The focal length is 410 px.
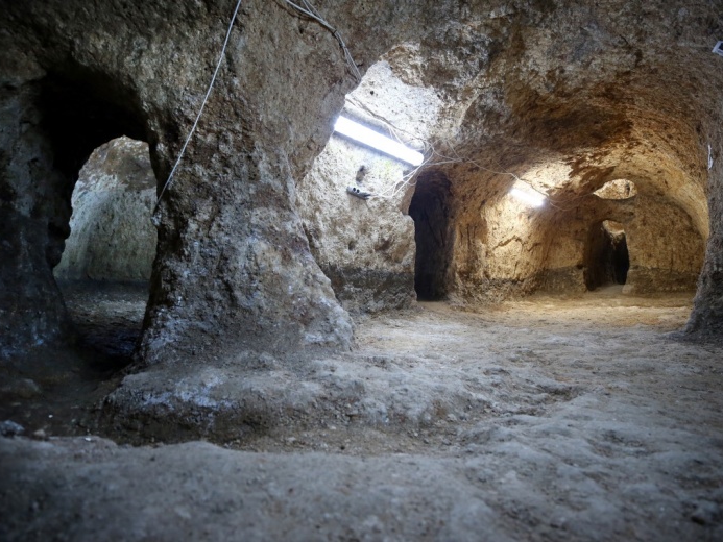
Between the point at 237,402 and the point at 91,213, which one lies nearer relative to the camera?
the point at 237,402

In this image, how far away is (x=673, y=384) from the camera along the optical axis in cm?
262

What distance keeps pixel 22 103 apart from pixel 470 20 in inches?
162

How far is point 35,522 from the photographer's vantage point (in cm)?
106

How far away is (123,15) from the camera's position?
8.66 ft

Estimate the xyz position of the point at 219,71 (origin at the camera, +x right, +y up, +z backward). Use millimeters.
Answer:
(-998, 1407, -2902)

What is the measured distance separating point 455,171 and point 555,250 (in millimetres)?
4571

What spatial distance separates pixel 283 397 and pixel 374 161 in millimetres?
4188

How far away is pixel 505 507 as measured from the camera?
4.18ft

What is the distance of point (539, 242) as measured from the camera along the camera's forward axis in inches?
361

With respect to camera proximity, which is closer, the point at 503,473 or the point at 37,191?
the point at 503,473

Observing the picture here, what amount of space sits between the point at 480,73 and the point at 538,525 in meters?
5.01

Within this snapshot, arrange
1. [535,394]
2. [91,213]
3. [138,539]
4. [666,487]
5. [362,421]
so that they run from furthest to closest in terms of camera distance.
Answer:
[91,213]
[535,394]
[362,421]
[666,487]
[138,539]

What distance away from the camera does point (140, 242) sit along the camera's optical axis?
8523 mm

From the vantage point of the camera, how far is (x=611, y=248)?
43.8 feet

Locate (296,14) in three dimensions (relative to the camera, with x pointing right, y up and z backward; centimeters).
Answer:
(-52, 209, -333)

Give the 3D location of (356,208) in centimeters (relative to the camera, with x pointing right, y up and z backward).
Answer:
(-7, 83, -551)

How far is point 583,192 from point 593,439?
7830 millimetres

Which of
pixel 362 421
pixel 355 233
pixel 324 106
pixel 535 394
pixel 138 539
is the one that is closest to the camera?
pixel 138 539

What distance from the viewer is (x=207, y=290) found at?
2748mm

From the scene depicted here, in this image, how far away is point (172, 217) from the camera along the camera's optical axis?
2.86 m

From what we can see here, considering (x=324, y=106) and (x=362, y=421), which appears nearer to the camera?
(x=362, y=421)

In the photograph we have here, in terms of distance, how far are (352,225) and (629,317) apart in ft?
14.5
